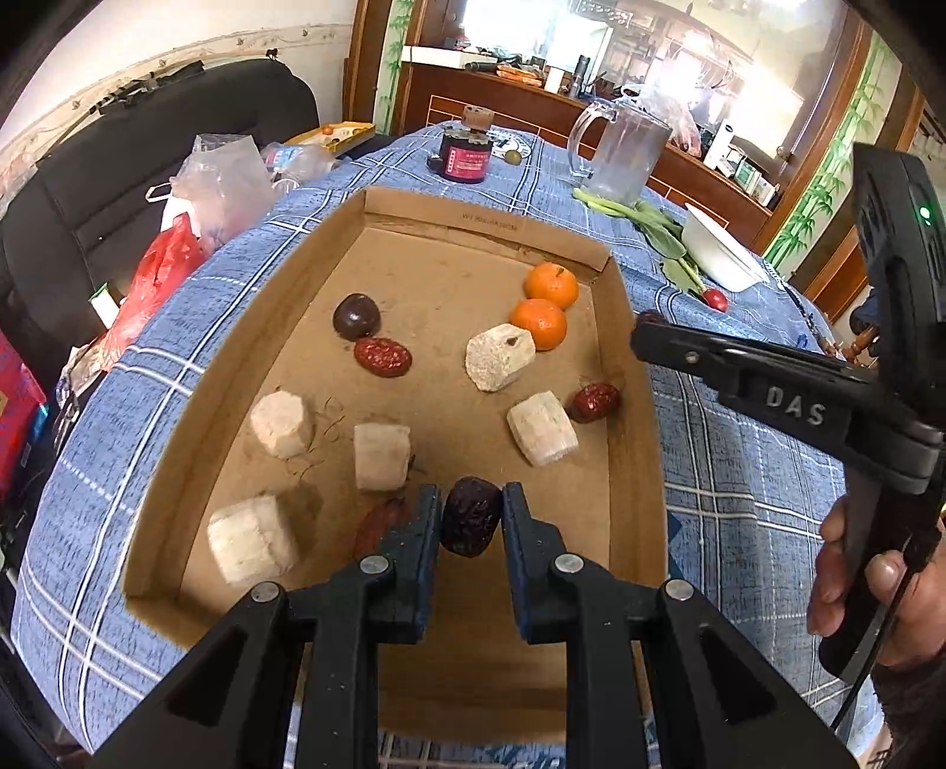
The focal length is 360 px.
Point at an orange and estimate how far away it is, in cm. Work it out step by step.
Position in the image: (540, 316)
Edge pixels: (520, 301), (561, 341)
Span in pixels = √((561 − 520)² + (341 − 301)²) = 57 px
Actual span ≈ 3.4 cm
Distance = focal length × actual span ÷ span in pixels = 360 × 3.4 ÷ 57 = 21.5 cm
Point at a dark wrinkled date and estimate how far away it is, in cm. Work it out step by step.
Position in the image: (382, 356)
Edge pixels: (382, 338), (382, 377)
Span in pixels = 377 − 338 = 39 px
Actual span ≈ 2.0 cm
Distance = focal length × actual span ÷ span in pixels = 360 × 2.0 ÷ 39 = 18.5 cm
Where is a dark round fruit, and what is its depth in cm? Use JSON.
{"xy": [356, 319], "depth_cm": 18.4}
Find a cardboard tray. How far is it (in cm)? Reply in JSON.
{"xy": [444, 268], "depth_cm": 25.1}
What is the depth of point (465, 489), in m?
0.116
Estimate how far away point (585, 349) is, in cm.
23.5
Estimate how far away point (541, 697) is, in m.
0.113
